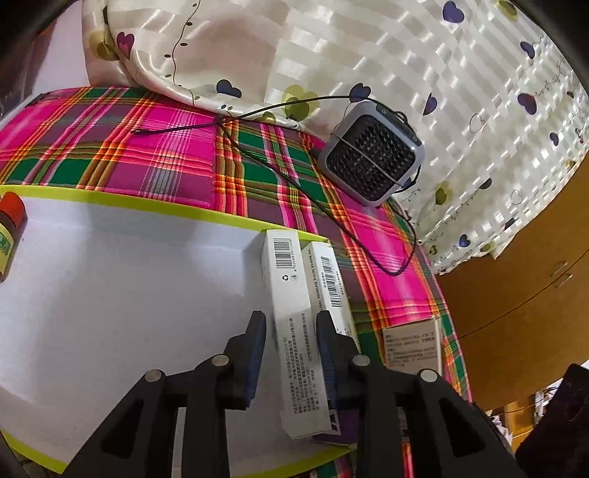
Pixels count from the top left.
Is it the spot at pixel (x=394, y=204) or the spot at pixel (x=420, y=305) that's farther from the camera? the spot at pixel (x=394, y=204)
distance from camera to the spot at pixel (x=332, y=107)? 33.1cm
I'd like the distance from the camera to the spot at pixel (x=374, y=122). 23.2cm
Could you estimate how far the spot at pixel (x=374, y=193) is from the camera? 29.1cm
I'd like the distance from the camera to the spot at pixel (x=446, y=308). 30.6cm
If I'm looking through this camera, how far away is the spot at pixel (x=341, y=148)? 26.8cm
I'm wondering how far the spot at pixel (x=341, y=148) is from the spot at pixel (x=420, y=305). 23.5cm
